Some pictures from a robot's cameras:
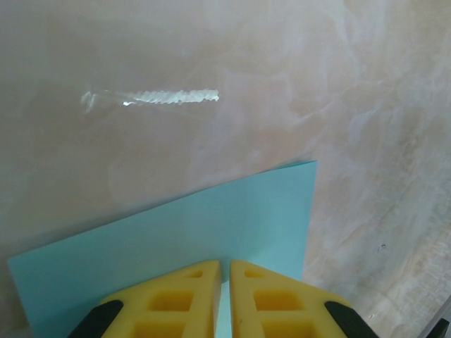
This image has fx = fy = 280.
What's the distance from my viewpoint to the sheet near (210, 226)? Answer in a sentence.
Relative to the camera, the sheet near (210, 226) sits at a depth of 8.5cm.
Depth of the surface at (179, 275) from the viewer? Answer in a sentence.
The scene depth at the surface at (179, 275) is 7.7cm.
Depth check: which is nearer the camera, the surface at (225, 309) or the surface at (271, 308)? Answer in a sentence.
When the surface at (225, 309) and the surface at (271, 308) are compared by distance to the camera, the closer is the surface at (271, 308).
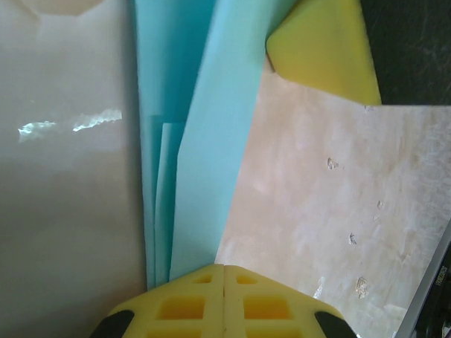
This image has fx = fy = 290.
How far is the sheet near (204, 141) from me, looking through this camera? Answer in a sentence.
In camera coordinates, the sheet near (204, 141) has a depth of 7.8cm.
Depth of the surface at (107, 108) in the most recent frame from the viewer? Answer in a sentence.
The distance from the camera to the surface at (107, 108) in the most recent frame is 6.8cm.
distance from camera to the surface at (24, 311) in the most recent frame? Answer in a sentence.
Looking through the camera, the surface at (24, 311) in the most recent frame is about 6.0cm away.
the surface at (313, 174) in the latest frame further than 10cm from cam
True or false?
true
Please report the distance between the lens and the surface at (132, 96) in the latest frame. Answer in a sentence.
In camera coordinates, the surface at (132, 96) in the latest frame has a depth of 7.2cm.
